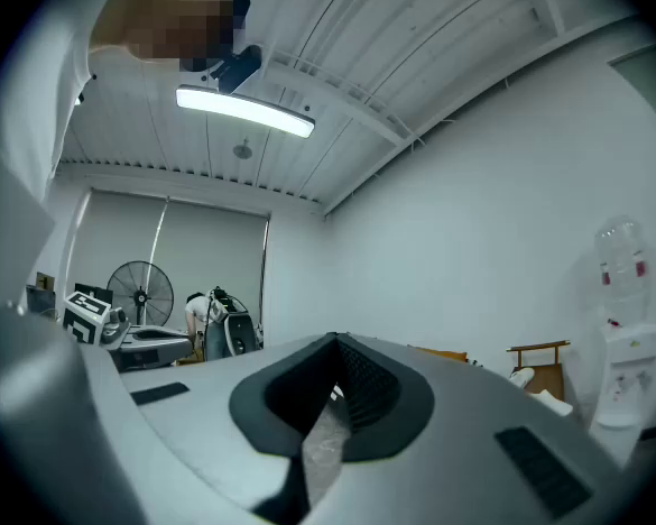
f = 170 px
which farther the surface at <224, 116> vs the surface at <257, 307>: surface at <257, 307>
which farther the surface at <356, 141> vs the surface at <284, 297>: surface at <284, 297>
camera depth of the surface at <237, 238> (meters): 2.8
